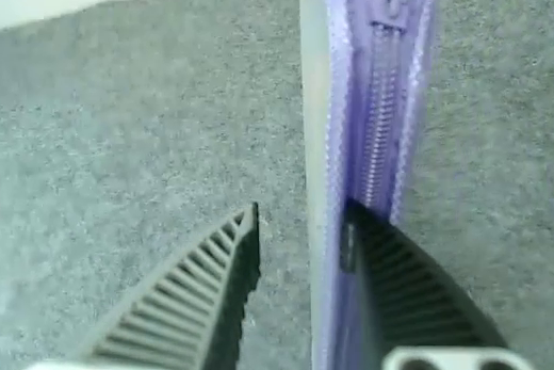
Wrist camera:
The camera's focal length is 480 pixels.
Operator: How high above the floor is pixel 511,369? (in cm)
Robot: Around 20.9 centimetres.
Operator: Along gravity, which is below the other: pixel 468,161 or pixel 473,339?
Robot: Pixel 468,161.
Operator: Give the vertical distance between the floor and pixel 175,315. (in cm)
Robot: Around 20.5 centimetres.
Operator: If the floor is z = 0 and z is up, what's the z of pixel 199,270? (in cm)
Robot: Around 20.0 centimetres.
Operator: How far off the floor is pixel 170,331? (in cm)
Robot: Around 20.7 centimetres.
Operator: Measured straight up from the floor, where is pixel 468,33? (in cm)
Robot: Around 0.0 centimetres.
